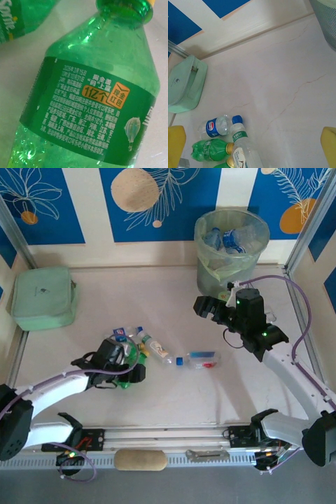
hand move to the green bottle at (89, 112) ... right by 0.1 inches / up by 1.3 inches / back by 0.6 inches
